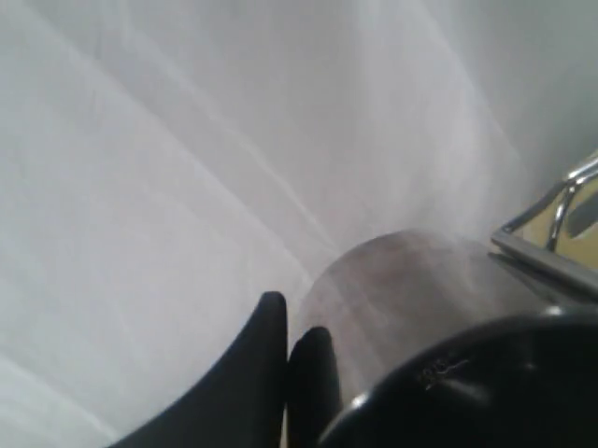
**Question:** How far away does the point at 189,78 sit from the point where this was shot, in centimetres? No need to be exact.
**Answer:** The point at 189,78 lies at roughly 38 centimetres from the camera.

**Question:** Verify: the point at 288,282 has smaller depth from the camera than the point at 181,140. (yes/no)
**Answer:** no

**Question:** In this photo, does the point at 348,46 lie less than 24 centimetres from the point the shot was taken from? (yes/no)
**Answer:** no

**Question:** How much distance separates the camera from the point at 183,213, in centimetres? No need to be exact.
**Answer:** In camera coordinates, the point at 183,213 has a depth of 43 centimetres.

